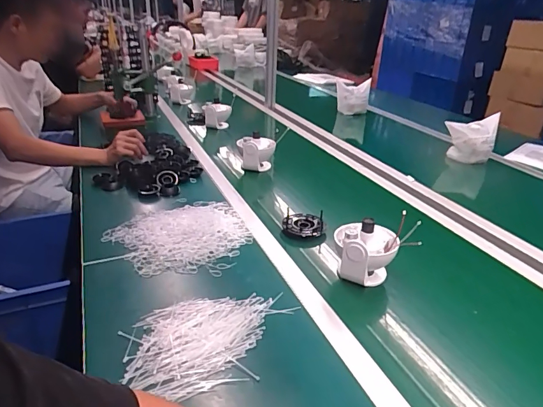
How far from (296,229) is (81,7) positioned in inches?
64.40

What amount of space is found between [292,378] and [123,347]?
254 millimetres

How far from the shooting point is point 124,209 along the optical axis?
3.205 ft

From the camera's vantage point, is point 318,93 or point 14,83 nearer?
point 14,83

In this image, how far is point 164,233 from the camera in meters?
0.856

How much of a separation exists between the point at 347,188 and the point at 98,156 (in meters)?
0.723

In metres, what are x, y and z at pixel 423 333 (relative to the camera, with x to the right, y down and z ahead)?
(0.260, 0.223, 0.710)

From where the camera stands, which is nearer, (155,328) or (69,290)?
(155,328)

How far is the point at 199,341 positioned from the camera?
1.995 feet

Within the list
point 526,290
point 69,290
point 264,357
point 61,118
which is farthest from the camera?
point 61,118

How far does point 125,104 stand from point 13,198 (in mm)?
496

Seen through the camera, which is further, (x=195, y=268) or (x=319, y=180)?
(x=319, y=180)

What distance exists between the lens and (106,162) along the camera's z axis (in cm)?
119.0

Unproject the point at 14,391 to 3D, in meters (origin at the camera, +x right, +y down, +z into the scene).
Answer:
(-0.164, 0.120, 0.262)

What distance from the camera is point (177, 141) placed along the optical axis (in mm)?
1383

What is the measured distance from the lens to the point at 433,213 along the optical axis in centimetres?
107.0

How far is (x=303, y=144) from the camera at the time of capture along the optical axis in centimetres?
125.9

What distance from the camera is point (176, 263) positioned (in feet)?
2.583

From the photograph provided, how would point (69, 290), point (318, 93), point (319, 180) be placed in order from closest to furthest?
point (69, 290) < point (319, 180) < point (318, 93)

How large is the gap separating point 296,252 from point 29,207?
3.132 feet

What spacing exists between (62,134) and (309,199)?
1.272m

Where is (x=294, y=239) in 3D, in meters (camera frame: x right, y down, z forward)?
(0.051, 0.080, 0.907)

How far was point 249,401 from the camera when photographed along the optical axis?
20.89 inches
